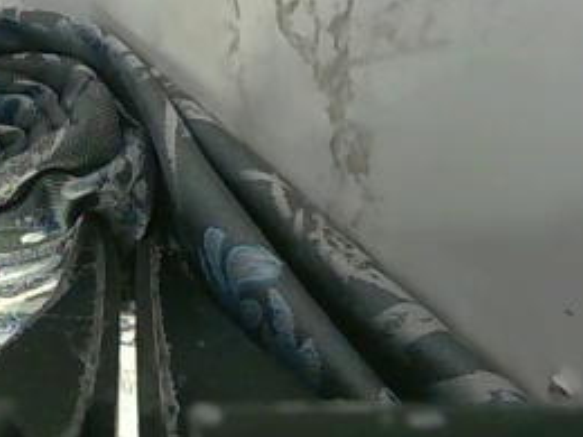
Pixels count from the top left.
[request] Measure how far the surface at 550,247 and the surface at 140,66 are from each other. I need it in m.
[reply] 0.072 meters.
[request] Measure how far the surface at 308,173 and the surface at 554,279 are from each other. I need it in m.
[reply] 0.036 meters.
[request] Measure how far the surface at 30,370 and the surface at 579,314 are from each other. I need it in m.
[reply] 0.053 meters.
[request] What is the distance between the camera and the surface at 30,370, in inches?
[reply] 3.3 inches.
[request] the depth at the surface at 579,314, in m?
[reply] 0.090 meters.
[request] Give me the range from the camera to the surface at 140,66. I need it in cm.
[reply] 13.5 centimeters.
